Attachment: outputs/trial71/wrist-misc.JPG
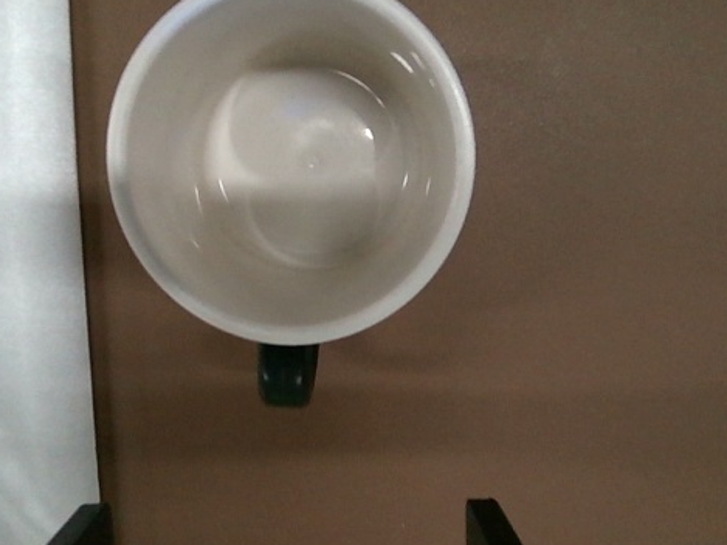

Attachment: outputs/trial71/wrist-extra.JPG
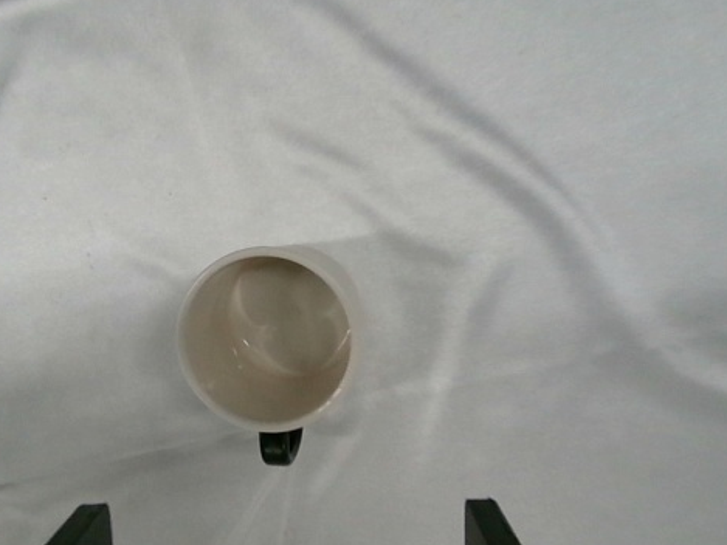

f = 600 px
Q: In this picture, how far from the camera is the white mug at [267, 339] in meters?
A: 0.381
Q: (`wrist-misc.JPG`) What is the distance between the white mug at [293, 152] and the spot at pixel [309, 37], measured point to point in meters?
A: 0.047
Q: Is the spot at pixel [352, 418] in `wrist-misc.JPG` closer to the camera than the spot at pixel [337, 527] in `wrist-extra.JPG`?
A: yes
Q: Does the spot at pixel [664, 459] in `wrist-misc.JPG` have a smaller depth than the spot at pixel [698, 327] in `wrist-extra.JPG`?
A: yes
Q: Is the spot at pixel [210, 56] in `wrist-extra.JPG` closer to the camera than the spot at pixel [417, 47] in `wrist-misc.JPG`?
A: no
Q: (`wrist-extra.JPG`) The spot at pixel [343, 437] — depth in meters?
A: 0.390
